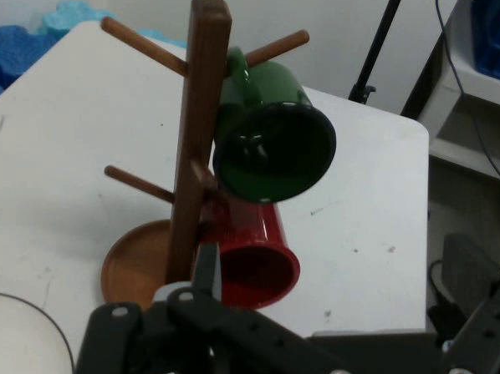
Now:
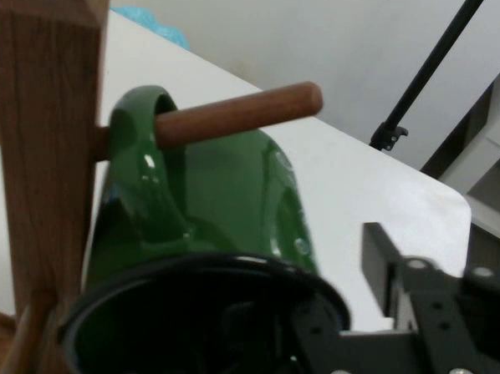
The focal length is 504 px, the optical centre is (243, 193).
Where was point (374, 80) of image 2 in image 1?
[343, 55]
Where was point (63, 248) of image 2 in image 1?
[207, 126]
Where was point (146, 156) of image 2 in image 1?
[245, 70]
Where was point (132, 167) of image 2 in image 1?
[240, 76]
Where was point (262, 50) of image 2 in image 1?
[248, 46]
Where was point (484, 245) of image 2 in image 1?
[463, 183]
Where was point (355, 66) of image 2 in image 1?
[326, 46]
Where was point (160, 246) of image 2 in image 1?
[258, 104]
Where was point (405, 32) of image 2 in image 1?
[362, 11]
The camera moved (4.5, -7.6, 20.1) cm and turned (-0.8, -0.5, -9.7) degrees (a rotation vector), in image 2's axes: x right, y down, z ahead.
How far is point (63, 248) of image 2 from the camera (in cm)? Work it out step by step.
In image 1: (207, 126)
Lens distortion: small
Without the rotation = (207, 126) rotated by (0.8, 0.5, 9.7) degrees = (224, 114)
Parallax in x = 224 - 63 = 161 px
Pixels from centre = 224 - 243 = -19 px
Depth = (focal length × move right - pixels from centre × move ahead) / parallax = (504 × 4.5 - (-19) × 20.1) / 161 = (2268 - (-381.9)) / 161 = 2649.9 / 161 = 16.5 cm
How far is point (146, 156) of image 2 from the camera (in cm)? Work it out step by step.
In image 1: (245, 70)
Lens distortion: small
Without the rotation = (245, 70) rotated by (0.8, 0.5, 9.7) degrees = (271, 65)
Parallax in x = 271 - 146 = 125 px
Pixels from centre = 271 - 243 = 28 px
Depth = (focal length × move right - pixels from centre × move ahead) / parallax = (504 × 4.5 - 28 × 20.1) / 125 = (2268 - 562.8) / 125 = 1705.2 / 125 = 13.6 cm
